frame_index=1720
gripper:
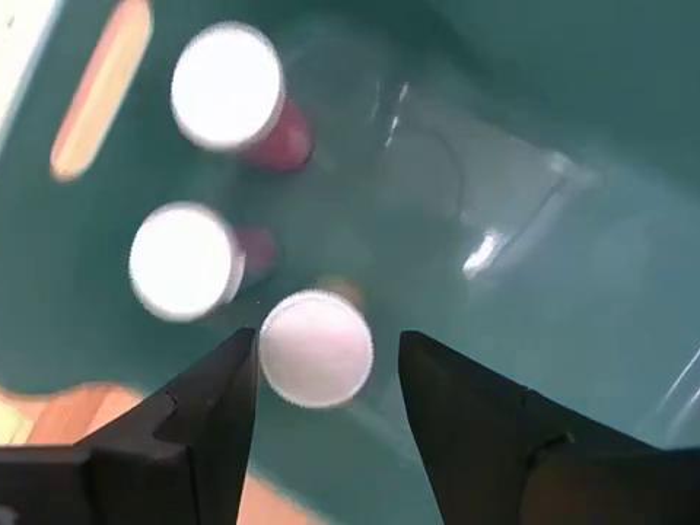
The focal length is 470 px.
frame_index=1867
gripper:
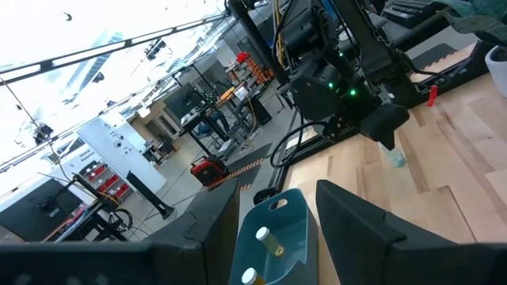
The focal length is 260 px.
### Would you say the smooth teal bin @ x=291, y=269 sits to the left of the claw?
no

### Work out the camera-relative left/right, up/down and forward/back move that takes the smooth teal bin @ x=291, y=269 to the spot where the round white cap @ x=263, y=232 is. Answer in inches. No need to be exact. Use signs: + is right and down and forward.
-1, 0, 5

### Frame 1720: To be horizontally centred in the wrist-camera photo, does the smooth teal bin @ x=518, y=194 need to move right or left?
left

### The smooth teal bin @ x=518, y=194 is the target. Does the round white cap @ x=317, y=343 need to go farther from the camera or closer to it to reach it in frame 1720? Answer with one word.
farther

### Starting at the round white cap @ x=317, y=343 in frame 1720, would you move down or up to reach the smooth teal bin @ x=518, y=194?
up

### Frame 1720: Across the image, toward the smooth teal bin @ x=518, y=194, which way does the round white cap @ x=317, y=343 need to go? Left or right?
right

